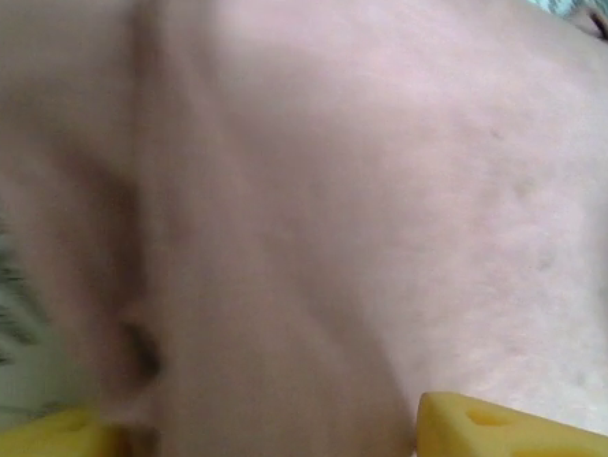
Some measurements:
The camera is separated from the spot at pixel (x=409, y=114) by 13.4 cm.
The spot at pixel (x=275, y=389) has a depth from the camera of 9.4 cm.
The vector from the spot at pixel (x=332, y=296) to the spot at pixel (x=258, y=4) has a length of 6.0 cm.
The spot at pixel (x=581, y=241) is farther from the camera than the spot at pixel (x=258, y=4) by 7.4 cm.
